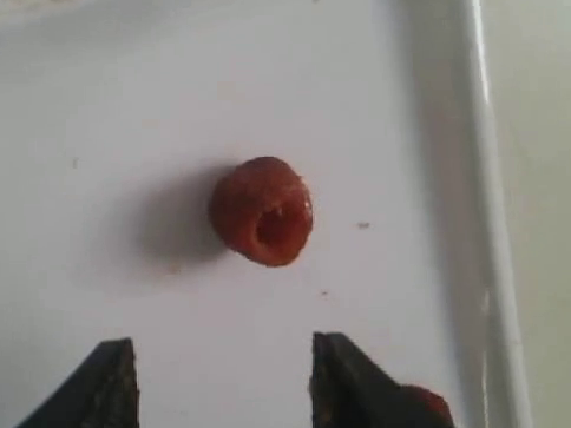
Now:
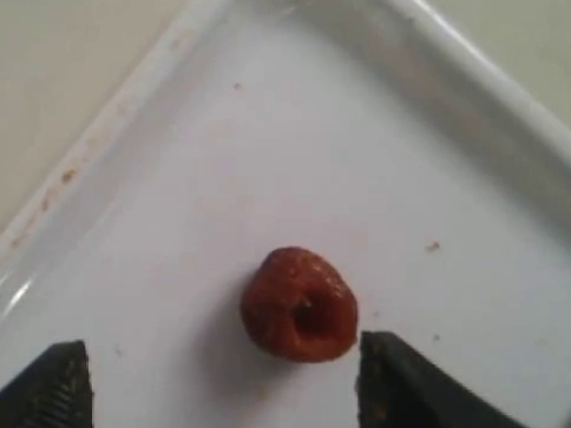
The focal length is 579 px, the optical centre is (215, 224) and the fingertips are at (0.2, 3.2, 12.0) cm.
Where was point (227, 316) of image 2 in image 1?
[189, 189]
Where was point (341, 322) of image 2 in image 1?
[293, 241]
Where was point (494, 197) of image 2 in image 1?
[423, 213]
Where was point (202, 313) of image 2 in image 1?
[170, 174]
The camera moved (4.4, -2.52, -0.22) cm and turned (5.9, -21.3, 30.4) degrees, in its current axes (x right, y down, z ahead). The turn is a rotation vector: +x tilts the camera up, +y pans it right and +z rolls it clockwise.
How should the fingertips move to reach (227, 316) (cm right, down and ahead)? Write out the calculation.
Same point in image 1: (189, 189)
Lens distortion: small
Without the rotation = (189, 189) rotated by (-5.9, 21.3, -30.4) degrees = (402, 207)
Shift in x = 402 - 227 = 175 px
Pixels from centre = 402 - 215 = 187 px
Depth = (focal length · move right - pixels from centre · move ahead) / shift = (579 · 4.4 - 187 · (-0.22)) / 175 = (2547.6 - (-41.14)) / 175 = 2588.74 / 175 = 14.8 cm
Right of the camera = (x - centre x) · depth / focal length = (227 - 215) · 14.8 / 579 = 0.3 cm
Down from the camera = (y - centre y) · depth / focal length = (316 - 224) · 14.8 / 579 = 2.4 cm
Offset = (right, down, depth) - fingertips = (0.3, 2.4, 14.8) - (0.2, 3.2, 12.0) = (0.1, -0.8, 2.8) cm
Between the fingers? no
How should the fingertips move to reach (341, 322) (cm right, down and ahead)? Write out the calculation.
Same point in image 1: (293, 241)
Lens distortion: small
Without the rotation = (293, 241) rotated by (-5.9, 21.3, -30.4) degrees = (540, 196)
Shift in x = 540 - 341 = 199 px
Pixels from centre = 540 - 215 = 325 px
Depth = (focal length · move right - pixels from centre · move ahead) / shift = (579 · 4.4 - 325 · (-0.22)) / 199 = (2547.6 - (-71.5)) / 199 = 2619.1 / 199 = 13.2 cm
Right of the camera = (x - centre x) · depth / focal length = (341 - 215) · 13.2 / 579 = 2.9 cm
Down from the camera = (y - centre y) · depth / focal length = (322 - 224) · 13.2 / 579 = 2.2 cm
Offset = (right, down, depth) - fingertips = (2.9, 2.2, 13.2) - (0.2, 3.2, 12.0) = (2.7, -1.0, 1.2) cm
Between the fingers? no
